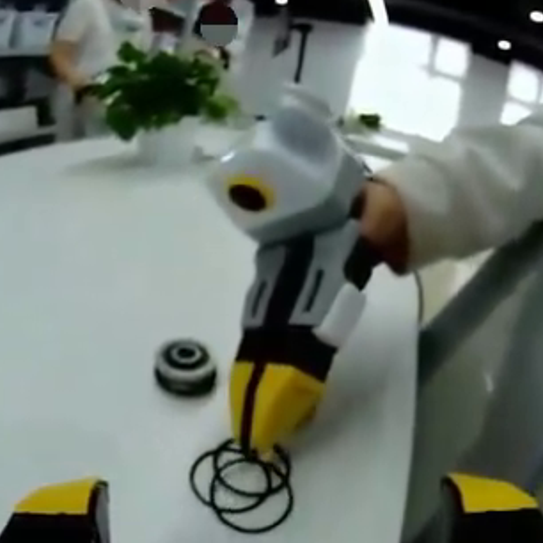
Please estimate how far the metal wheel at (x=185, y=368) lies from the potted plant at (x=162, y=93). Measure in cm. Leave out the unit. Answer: 71.6
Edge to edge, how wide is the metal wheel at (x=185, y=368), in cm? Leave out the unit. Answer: 4.0
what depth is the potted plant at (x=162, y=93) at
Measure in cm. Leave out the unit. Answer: 70.9
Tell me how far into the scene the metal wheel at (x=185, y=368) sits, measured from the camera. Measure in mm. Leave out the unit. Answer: 241
